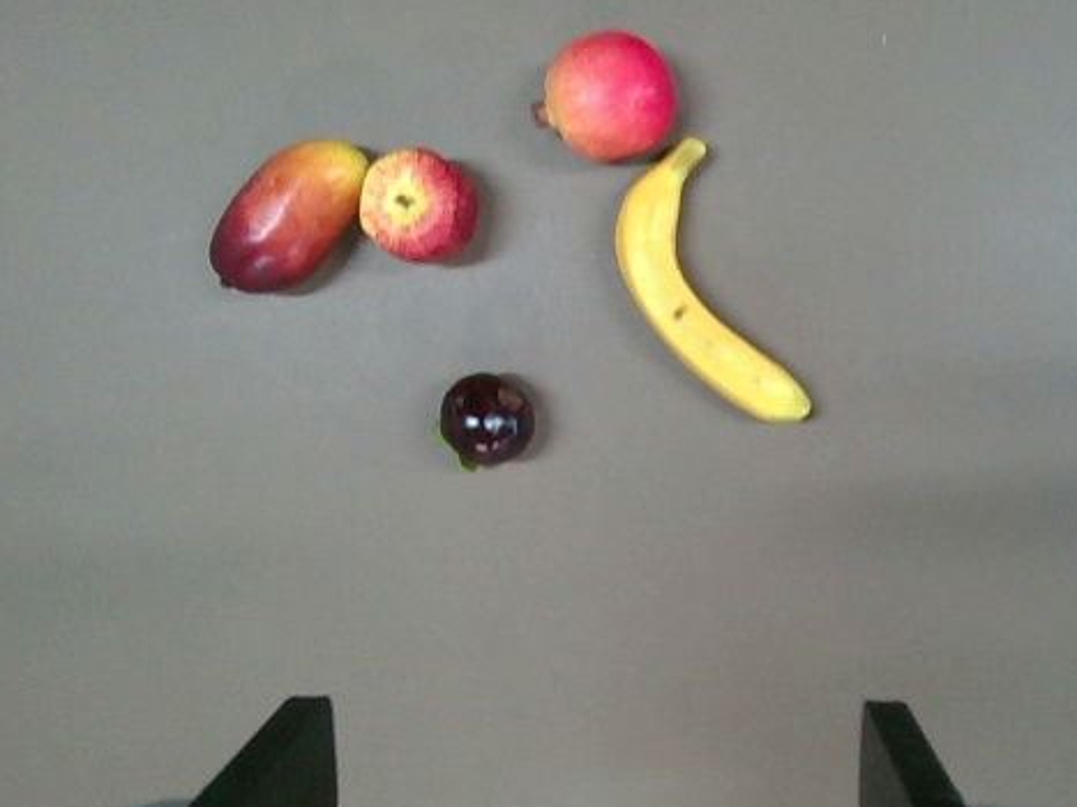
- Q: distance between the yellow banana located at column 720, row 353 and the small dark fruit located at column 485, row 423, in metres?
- Straight line: 0.15 m.
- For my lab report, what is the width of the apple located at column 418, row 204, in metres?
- Around 0.07 m, I'd say.
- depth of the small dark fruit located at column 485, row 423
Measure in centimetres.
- Close to 56 cm.
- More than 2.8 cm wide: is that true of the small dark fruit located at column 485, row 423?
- yes
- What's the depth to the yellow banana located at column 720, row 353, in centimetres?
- I'd say 56 cm.
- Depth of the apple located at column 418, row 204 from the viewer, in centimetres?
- About 53 cm.
